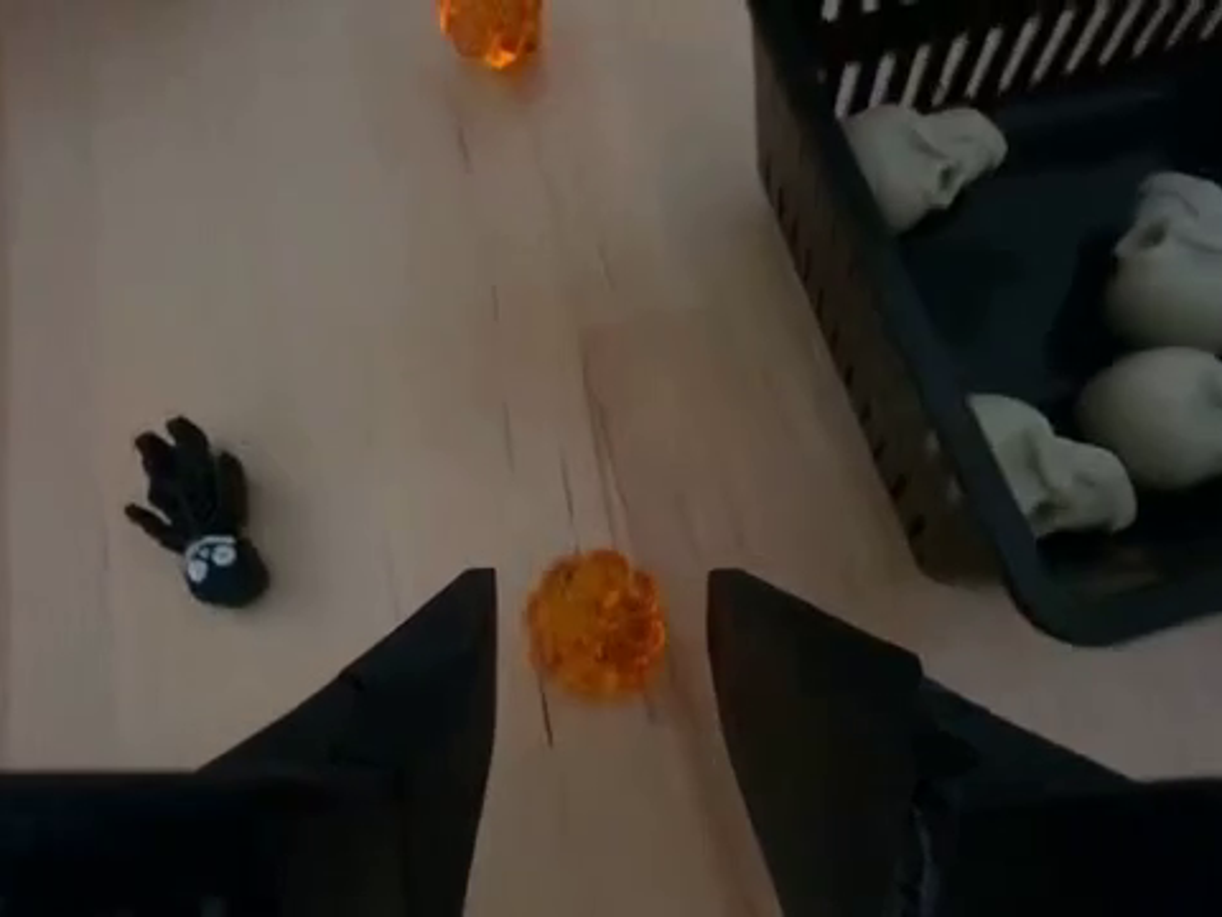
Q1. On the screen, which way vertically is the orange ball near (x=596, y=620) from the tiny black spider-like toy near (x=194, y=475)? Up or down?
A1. down

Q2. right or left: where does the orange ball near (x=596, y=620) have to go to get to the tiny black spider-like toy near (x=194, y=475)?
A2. left

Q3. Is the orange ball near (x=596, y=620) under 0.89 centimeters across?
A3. No.

